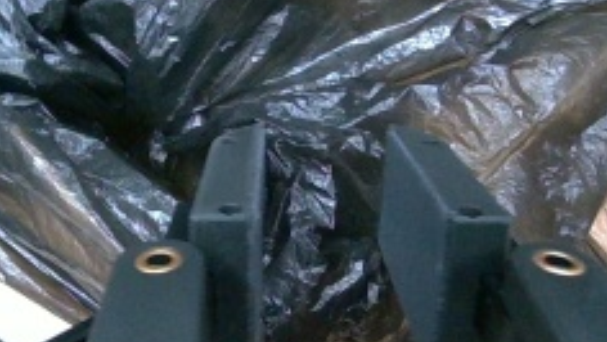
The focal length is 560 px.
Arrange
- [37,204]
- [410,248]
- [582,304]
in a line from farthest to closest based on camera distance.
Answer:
[37,204] → [410,248] → [582,304]

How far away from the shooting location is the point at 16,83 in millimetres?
127

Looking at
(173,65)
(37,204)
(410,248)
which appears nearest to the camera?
(410,248)

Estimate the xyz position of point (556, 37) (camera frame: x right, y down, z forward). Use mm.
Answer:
(59, -31, 133)

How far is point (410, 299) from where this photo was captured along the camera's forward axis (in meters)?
0.089

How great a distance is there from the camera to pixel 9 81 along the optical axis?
126 millimetres

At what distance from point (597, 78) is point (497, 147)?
0.029m

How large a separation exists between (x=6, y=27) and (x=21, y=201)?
4.9 centimetres

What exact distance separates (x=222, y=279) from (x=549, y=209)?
0.075 meters

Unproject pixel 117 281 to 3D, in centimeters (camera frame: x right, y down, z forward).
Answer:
(-2.2, 1.3, 6.5)

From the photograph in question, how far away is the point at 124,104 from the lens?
147 mm

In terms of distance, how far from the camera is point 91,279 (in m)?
0.113

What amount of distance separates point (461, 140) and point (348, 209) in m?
0.029

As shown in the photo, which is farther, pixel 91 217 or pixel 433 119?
pixel 433 119

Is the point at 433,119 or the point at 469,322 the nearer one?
the point at 469,322

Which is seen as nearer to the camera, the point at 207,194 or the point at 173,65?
the point at 207,194

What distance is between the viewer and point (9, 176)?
11.7cm

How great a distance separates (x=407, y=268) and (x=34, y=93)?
95mm

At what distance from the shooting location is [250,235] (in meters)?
0.075

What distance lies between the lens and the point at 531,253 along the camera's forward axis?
73 millimetres

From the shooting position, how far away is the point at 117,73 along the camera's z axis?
148 mm

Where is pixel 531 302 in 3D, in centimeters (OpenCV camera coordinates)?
(2.6, 1.5, 6.5)

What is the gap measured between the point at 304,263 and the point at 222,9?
0.239 feet
